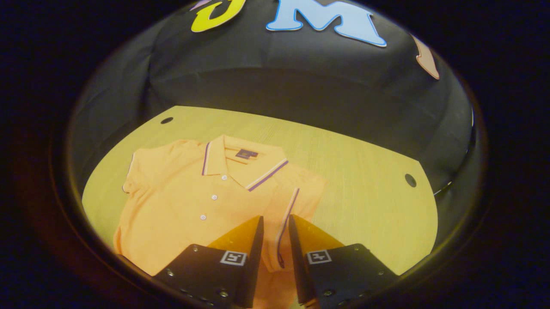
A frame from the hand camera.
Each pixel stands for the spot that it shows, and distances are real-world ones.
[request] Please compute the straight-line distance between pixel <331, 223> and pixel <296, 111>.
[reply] 13.1 in
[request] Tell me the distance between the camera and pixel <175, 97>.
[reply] 17.7 in
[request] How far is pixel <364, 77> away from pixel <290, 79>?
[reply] 8.2 in
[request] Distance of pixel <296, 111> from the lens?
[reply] 14.7 in
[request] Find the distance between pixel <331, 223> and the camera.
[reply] 6.5 in
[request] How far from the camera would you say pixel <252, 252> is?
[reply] 2.9 in
